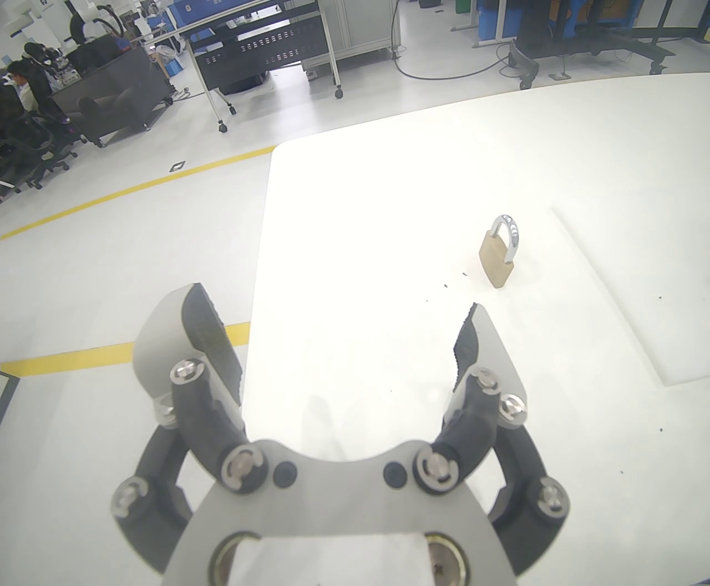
camera range to the padlock @ <500, 256>: 231mm
estimated 3D distance, the padlock @ <500, 256> to the spot at <425, 112>: 358mm
the spot at <425, 112> depth (from camera): 452mm
depth of the spot at <435, 25>: 2989mm
depth of the spot at <295, 355>: 255mm
direct distance the spot at <563, 284>–the spot at <435, 25>: 4327mm
range to the spot at <347, 271>: 296mm
more distant of the spot at <588, 71> / the spot at <179, 415>: the spot at <588, 71>
